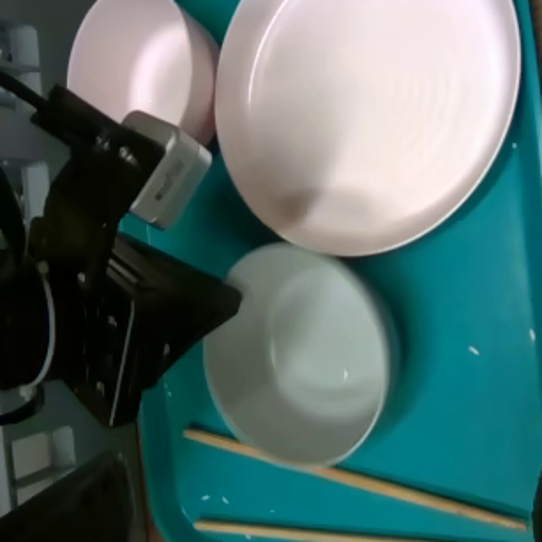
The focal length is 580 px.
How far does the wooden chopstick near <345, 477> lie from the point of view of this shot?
349 millimeters
